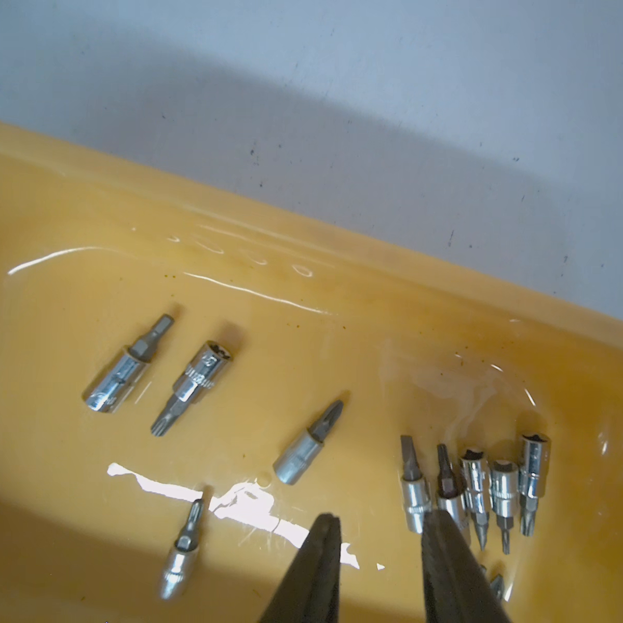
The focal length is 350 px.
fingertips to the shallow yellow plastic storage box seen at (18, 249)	Left: 12.5 cm; up: 5.3 cm; forward: 6.1 cm
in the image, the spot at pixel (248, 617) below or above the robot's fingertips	Below
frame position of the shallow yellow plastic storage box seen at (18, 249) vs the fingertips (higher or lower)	Higher
